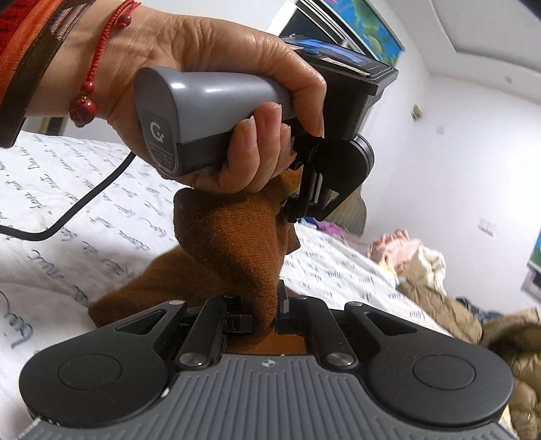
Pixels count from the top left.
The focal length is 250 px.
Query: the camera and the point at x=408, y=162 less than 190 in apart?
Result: Yes.
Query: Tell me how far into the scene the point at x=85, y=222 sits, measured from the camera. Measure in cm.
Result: It's 22.6 cm away.
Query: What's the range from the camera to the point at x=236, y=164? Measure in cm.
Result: Roughly 11.7 cm from the viewpoint.
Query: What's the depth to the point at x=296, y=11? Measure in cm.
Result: 125.3 cm, roughly.
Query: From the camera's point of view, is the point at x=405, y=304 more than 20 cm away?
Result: Yes.
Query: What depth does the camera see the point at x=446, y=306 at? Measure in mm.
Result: Around 503 mm.
